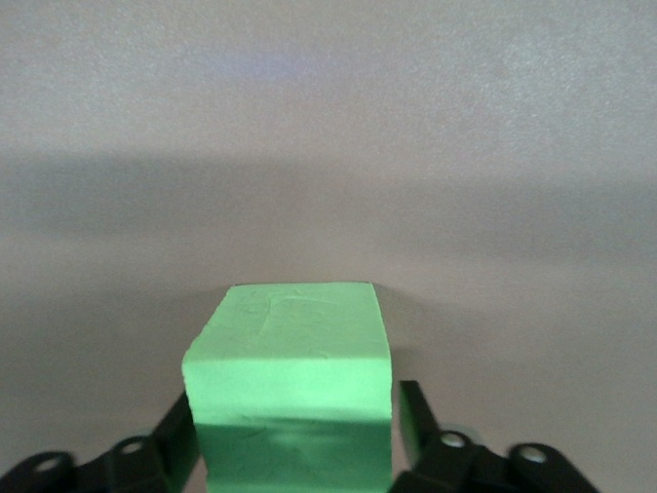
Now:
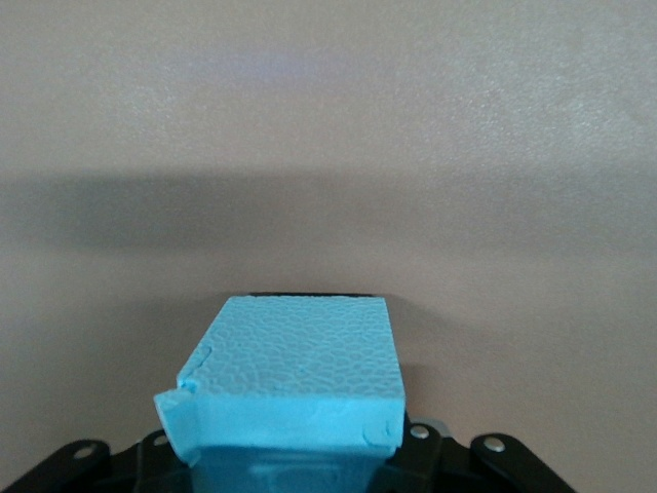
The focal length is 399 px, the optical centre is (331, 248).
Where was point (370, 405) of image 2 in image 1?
moved
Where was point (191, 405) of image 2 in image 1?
moved
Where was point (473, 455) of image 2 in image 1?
on the gripper
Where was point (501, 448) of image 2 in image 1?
on the gripper
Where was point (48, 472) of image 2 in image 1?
on the gripper
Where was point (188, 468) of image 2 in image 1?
on the gripper
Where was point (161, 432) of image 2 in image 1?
on the gripper
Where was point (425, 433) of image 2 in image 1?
on the gripper
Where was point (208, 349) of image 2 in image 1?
moved
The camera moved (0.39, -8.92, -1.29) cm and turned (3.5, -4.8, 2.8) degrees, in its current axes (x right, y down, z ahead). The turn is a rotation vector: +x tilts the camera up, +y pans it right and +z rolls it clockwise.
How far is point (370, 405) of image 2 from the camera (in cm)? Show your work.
Match in image 1: it moved, so can't triangulate
Depth by eye ≈ 10.1 cm
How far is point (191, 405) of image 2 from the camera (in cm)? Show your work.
Match in image 1: it moved, so can't triangulate
Depth by eye ≈ 9.8 cm
